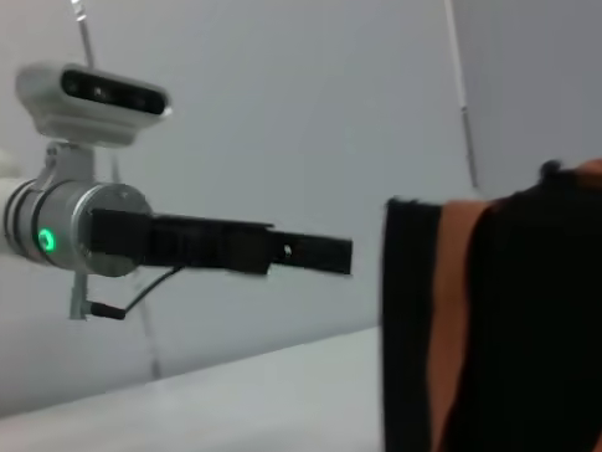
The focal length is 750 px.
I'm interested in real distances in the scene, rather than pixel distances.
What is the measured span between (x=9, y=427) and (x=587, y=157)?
599 mm

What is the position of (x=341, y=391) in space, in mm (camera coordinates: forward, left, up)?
(678, -36, -148)

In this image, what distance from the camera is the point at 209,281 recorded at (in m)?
0.820

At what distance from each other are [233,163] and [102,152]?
0.460ft

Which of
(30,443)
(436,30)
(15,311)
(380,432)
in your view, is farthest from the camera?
(436,30)

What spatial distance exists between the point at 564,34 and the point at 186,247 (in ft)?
1.467

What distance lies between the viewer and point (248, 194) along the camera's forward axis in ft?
2.708

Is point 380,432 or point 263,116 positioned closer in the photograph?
point 380,432

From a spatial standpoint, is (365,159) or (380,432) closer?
(380,432)

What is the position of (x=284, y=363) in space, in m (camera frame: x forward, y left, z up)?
(0.783, 0.017, -0.143)

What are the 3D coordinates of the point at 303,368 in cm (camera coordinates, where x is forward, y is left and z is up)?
(76.0, -0.2, -14.3)

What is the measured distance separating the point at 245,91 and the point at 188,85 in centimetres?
6.2

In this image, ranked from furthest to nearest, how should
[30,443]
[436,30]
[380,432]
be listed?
[436,30] > [30,443] > [380,432]

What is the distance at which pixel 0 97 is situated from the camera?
2.450ft

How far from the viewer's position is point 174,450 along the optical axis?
0.607 meters

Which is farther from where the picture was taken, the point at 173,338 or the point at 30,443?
the point at 173,338

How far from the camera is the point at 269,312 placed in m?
0.840

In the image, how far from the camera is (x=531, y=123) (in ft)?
2.540

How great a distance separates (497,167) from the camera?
0.854 metres

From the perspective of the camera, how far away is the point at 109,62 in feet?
2.539

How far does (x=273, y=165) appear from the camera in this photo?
2.725 feet

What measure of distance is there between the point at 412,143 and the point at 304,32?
17.8 cm

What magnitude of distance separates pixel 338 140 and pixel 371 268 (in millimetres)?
152
